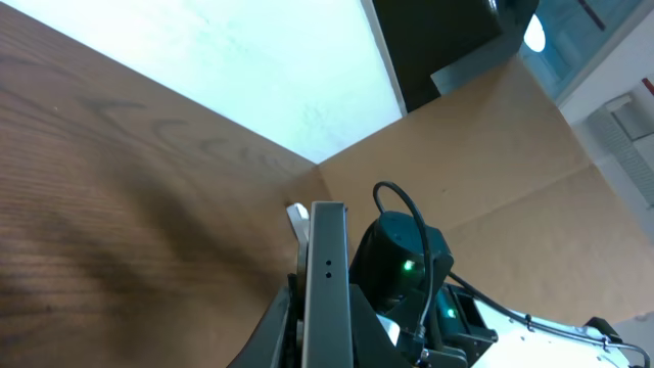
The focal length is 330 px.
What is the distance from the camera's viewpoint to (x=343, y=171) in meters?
1.213

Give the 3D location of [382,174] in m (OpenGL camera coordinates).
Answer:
(0.184, 0.036, -1.158)

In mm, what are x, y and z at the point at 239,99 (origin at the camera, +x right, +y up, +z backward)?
(-190, 179, -700)

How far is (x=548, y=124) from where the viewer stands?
99.5 centimetres

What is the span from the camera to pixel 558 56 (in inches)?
114.98

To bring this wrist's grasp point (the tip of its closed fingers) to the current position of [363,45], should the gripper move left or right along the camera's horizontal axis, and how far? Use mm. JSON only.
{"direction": "right", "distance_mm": 75}

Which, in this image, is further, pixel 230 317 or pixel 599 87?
pixel 599 87

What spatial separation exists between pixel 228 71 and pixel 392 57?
0.418 meters

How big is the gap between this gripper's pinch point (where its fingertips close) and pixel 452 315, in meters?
0.256

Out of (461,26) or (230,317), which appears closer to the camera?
(230,317)

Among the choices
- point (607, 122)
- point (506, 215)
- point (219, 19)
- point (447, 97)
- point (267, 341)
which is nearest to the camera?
point (267, 341)

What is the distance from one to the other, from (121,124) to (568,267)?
3.637ft

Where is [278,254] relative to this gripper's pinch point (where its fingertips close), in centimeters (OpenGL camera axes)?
(-10.1, -10.4, -56.6)

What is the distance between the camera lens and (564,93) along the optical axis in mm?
2146

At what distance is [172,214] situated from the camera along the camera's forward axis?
0.440 m

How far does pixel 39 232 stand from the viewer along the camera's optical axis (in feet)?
0.927

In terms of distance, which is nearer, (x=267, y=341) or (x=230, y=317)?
(x=267, y=341)

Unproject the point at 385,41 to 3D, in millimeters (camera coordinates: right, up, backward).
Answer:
(127, 325, -751)

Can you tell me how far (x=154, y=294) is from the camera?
358mm

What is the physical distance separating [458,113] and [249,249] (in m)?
0.844

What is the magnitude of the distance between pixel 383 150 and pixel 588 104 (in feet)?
7.140

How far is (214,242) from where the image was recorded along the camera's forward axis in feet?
1.620

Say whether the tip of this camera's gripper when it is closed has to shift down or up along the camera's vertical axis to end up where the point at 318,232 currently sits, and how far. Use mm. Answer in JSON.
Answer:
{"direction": "up", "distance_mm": 20}

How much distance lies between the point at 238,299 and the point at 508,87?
1021 mm

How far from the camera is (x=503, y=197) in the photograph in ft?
3.315

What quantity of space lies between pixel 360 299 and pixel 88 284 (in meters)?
0.321

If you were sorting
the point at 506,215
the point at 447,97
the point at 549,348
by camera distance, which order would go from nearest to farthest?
the point at 549,348, the point at 506,215, the point at 447,97
